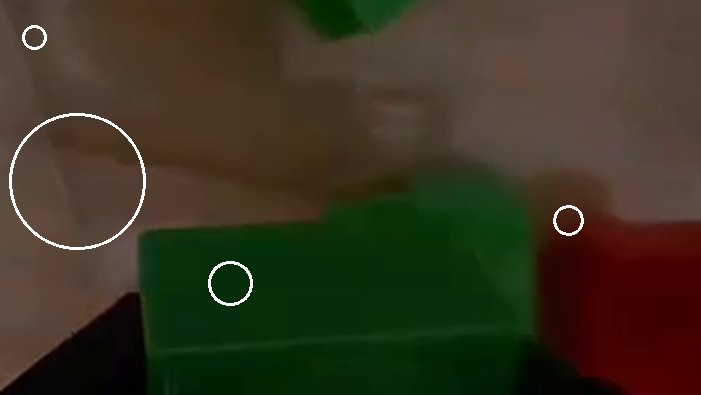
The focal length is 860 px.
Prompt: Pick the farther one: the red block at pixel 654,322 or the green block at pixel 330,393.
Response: The red block.

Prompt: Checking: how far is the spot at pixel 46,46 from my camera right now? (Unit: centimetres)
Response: 17.6 centimeters.

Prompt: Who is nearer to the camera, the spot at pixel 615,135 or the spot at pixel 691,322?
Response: The spot at pixel 691,322.

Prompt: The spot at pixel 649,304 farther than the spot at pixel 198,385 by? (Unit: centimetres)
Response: 9.1 centimeters.

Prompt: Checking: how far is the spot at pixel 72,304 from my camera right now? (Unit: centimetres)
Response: 18.8 centimeters.

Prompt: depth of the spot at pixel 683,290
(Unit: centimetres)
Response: 16.6 centimeters.

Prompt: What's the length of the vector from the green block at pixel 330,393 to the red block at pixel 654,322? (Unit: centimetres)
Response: 10.6 centimeters.

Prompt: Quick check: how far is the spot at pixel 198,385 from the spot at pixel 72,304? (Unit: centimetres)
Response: 12.5 centimeters.

